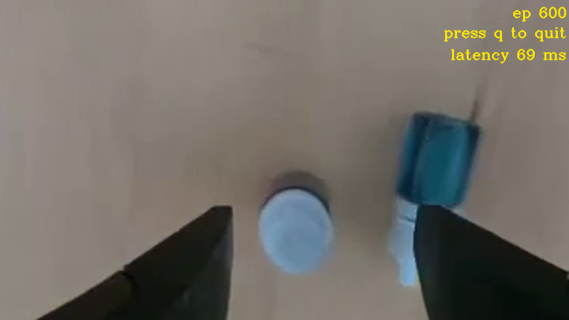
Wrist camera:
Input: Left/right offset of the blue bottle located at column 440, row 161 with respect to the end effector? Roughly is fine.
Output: 35 millimeters right
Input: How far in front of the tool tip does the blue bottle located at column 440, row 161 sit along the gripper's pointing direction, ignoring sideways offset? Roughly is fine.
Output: 27 millimeters
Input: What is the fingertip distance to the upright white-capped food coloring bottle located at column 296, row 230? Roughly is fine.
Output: 9 millimeters
